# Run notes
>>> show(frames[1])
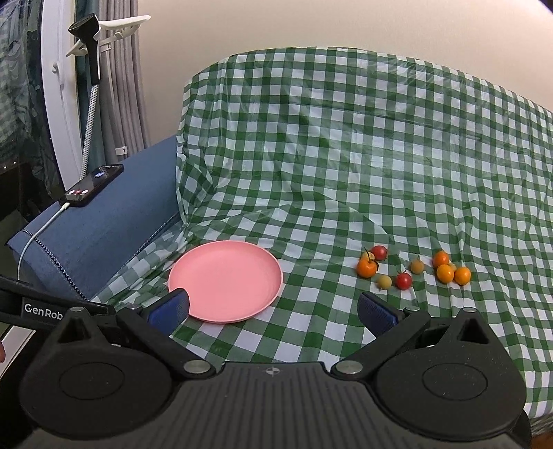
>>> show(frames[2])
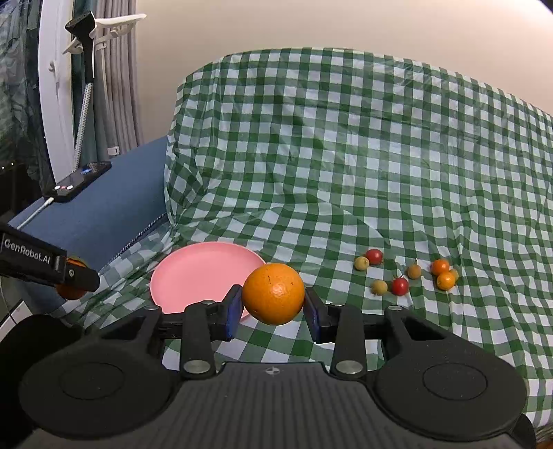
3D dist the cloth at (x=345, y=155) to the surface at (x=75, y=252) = 0.645 metres
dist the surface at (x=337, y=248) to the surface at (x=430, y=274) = 0.205 metres
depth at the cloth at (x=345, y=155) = 0.648 metres
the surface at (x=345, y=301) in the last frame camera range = 0.397 metres
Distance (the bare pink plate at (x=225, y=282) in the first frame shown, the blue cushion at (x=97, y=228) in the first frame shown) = 0.247 metres
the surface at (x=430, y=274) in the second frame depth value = 0.446 metres
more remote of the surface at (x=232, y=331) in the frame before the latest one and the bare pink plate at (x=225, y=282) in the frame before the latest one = the bare pink plate at (x=225, y=282) in the frame before the latest one
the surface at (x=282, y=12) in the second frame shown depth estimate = 0.644 metres
